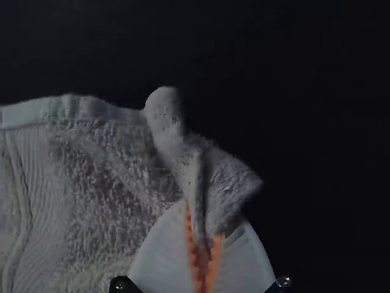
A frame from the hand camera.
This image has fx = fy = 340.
**Question:** Distance of the surface at (x=15, y=19) from the lens?
**Answer:** approx. 15.1 cm

**Question:** Distance of the surface at (x=372, y=225) from the lens?
**Answer:** approx. 10.5 cm

**Question:** dist the surface at (x=15, y=19) to the surface at (x=372, y=225)?
**Answer:** approx. 20.6 cm

